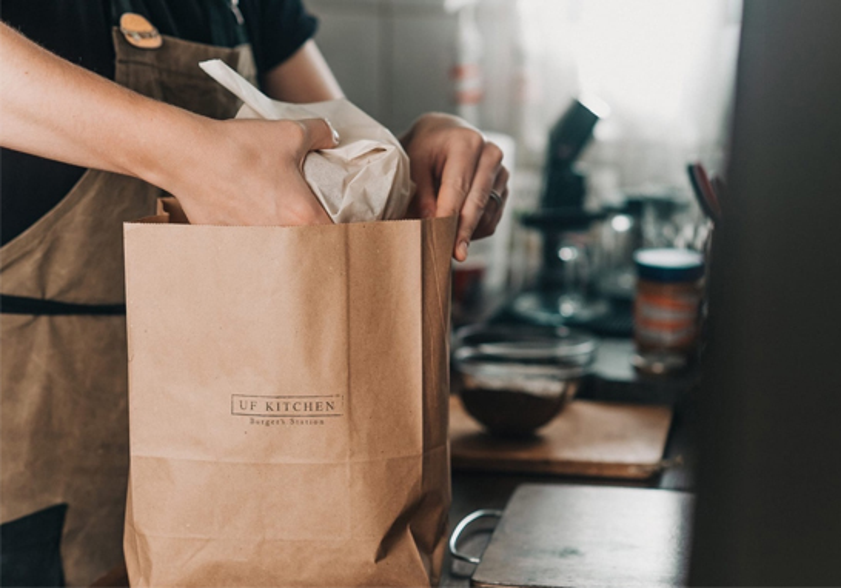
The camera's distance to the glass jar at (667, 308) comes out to 180 cm.
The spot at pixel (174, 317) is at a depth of 114 cm.
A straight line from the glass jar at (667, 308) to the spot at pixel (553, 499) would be 49 cm long.
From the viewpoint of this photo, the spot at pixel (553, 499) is 139 cm away.
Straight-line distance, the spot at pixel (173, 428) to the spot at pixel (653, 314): 86 cm.
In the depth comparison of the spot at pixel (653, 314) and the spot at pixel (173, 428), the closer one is the spot at pixel (173, 428).
